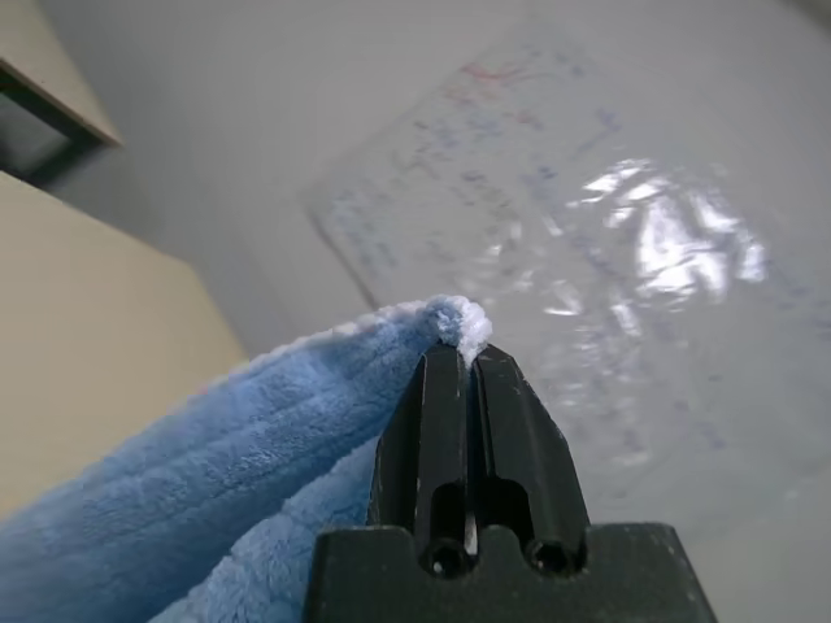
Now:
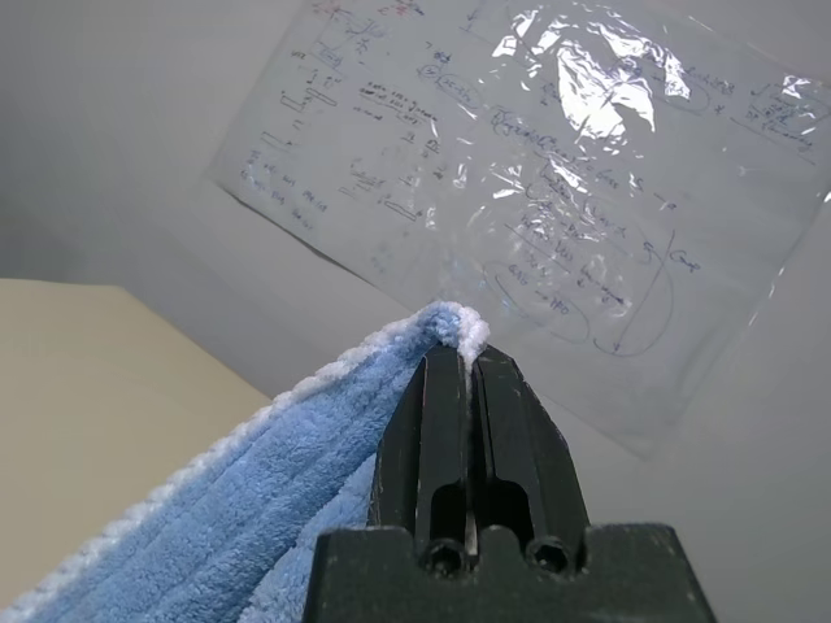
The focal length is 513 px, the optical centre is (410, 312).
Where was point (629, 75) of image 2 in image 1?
[710, 246]
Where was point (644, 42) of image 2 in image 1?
[735, 222]
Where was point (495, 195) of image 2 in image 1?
[552, 310]
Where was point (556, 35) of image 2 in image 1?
[653, 189]
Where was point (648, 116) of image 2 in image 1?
[719, 287]
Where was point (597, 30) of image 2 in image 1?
[695, 197]
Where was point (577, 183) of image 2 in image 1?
[633, 325]
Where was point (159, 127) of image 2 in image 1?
[274, 143]
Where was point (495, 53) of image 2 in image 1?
[592, 186]
